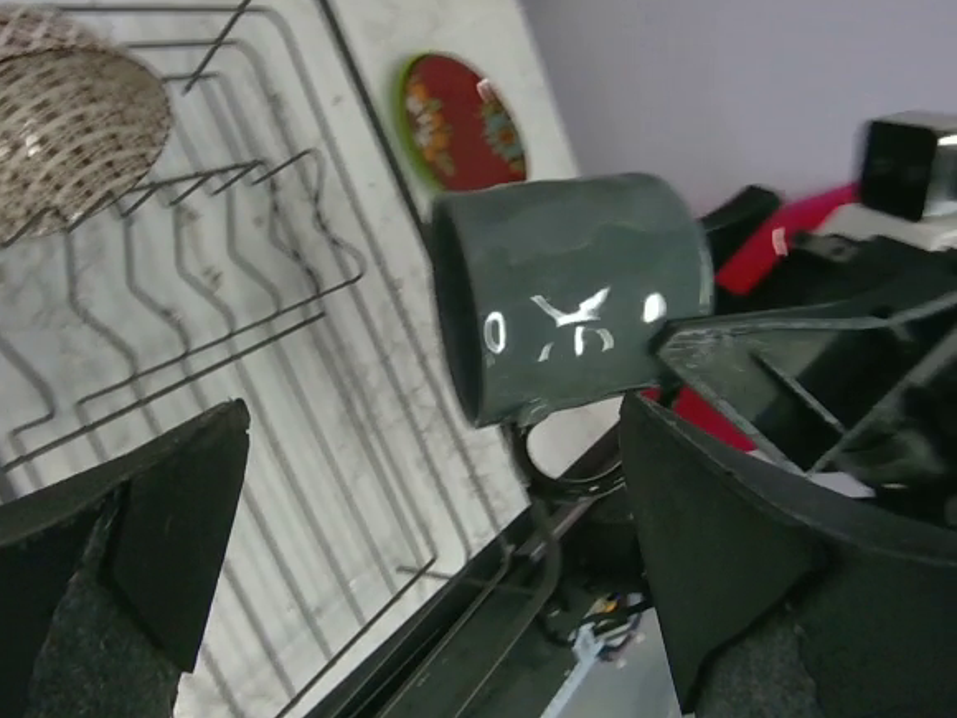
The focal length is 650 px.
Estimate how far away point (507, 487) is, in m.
0.570
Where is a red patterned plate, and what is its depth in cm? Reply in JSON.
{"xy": [459, 131], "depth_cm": 59.8}
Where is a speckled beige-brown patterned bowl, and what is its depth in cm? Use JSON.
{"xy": [30, 121], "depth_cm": 25.1}
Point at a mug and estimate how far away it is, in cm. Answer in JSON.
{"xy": [558, 278], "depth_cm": 20.6}
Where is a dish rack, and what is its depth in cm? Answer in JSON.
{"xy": [254, 274], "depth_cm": 42.9}
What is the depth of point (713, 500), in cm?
9.7
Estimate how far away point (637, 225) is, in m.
0.215
